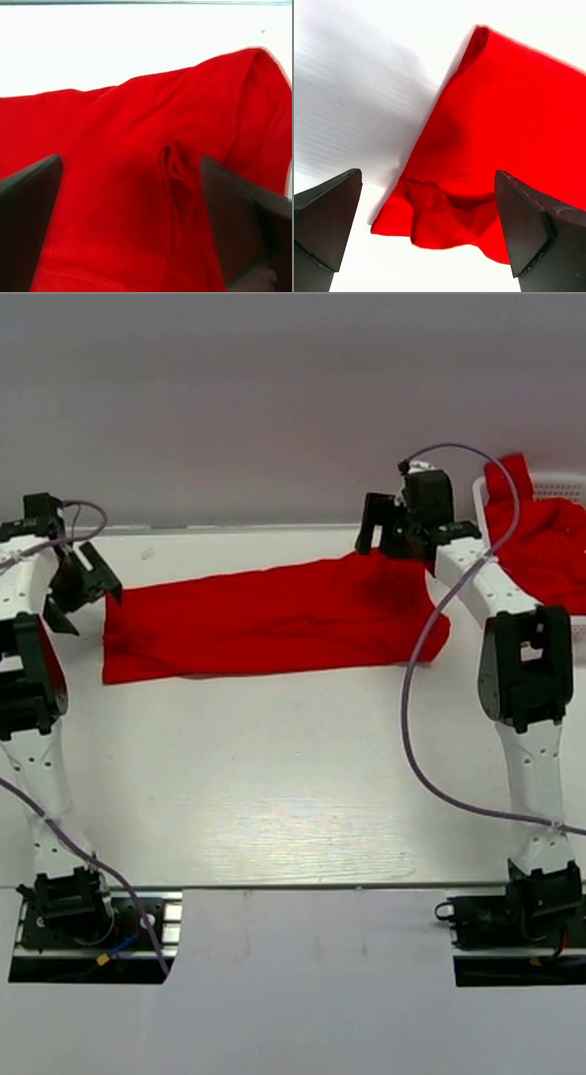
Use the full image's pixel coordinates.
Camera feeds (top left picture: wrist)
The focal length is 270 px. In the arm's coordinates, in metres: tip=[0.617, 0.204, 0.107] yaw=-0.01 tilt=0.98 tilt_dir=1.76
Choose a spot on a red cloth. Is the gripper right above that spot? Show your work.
Red cloth: at (129, 189)
Spot straight below the gripper: (160, 157)
Gap right in the picture ≈ -0.028 m
Gap up in the picture ≈ -0.028 m
Picture right, in the arm's axes = (cos(yaw), sin(yaw)) = (cos(-0.01), sin(-0.01)) = (1.000, -0.010)
Picture up, in the arm's axes = (-sin(yaw), cos(yaw)) = (0.010, 1.000)
Move = gap right · picture right + gap up · picture up = -0.028 · (1.000, -0.010) + (-0.028) · (0.010, 1.000) = (-0.028, -0.028) m
Target = tip + move = (0.617, 0.204) + (-0.028, -0.028) = (0.589, 0.176) m
Distance to move = √((-0.028)² + (-0.028)²) = 0.040 m
Lined up (within 0.02 m)? 0.040 ≥ 0.02, so no
